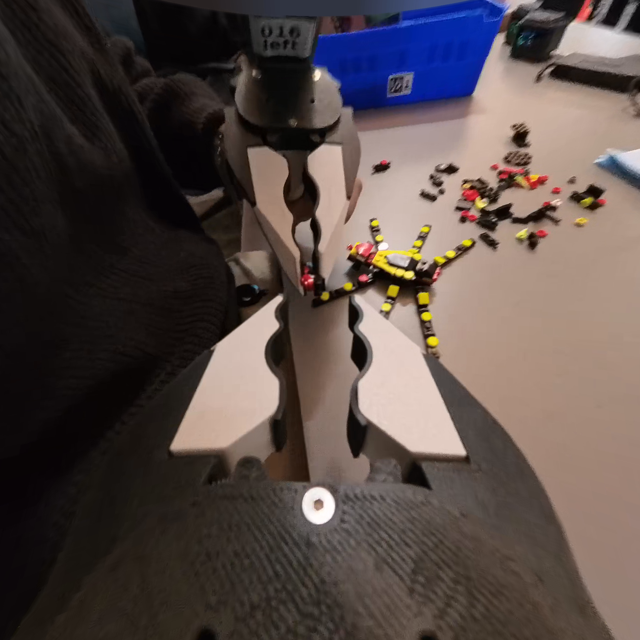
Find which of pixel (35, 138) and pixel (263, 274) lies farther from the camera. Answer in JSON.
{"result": "pixel (263, 274)"}

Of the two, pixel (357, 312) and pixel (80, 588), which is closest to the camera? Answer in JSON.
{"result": "pixel (80, 588)"}

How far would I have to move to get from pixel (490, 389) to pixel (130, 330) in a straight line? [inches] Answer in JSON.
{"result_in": 10.0}

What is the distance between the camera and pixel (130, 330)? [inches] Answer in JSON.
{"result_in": 7.0}

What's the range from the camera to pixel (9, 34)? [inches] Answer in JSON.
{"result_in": 5.4}

